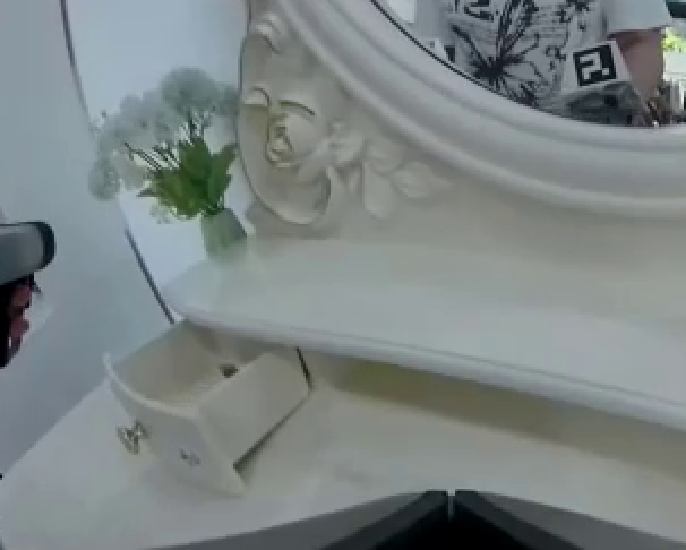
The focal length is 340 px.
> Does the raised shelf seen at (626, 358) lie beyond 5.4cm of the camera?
yes
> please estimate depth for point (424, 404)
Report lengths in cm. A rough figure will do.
About 25cm from the camera.
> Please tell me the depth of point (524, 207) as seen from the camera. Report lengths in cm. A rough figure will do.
Somewhere near 21cm.
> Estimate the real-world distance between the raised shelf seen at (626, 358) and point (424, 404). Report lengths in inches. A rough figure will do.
Looks like 6in.
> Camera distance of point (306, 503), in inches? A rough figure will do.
About 8in.
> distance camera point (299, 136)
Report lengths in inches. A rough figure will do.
Depth: 11in.
